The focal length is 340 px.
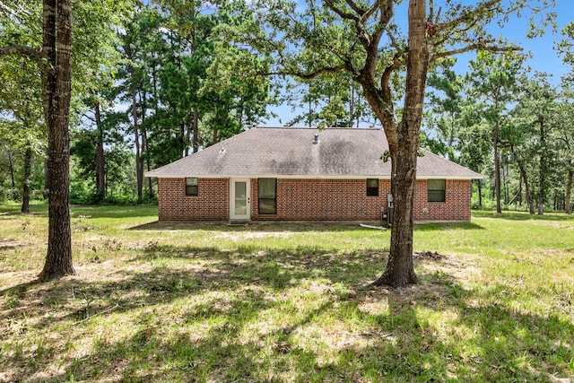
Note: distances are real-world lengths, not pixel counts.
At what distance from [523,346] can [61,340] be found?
17.0 ft

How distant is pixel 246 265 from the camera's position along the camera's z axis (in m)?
7.66

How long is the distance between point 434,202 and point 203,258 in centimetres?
1302

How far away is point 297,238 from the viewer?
38.9 feet

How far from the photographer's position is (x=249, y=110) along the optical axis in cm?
3061

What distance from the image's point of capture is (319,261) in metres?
8.20

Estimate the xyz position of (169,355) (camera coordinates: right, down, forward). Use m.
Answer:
(-1.23, 1.71, 3.60)

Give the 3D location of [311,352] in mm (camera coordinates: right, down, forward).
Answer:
(264, 1718, 3689)

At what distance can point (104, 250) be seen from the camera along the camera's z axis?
908 centimetres

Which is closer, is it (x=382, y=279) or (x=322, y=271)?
(x=382, y=279)

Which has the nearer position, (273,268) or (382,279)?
(382,279)

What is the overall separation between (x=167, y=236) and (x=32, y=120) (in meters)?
5.16

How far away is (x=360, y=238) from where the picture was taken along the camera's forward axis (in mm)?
11930

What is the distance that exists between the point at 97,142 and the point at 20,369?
3206 centimetres

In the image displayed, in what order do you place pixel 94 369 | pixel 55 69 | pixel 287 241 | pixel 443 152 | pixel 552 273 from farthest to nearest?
1. pixel 443 152
2. pixel 287 241
3. pixel 552 273
4. pixel 55 69
5. pixel 94 369

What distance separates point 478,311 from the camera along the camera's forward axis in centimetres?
486

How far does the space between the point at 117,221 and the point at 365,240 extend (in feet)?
38.5

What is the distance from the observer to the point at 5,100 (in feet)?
24.0

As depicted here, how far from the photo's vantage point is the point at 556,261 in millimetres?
8219

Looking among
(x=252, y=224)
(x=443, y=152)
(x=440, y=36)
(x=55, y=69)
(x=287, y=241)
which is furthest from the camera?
(x=443, y=152)

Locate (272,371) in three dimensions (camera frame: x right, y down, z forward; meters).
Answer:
(-0.14, 1.72, 3.29)

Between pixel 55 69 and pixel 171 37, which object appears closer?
pixel 55 69

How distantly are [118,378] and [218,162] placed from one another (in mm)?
14218
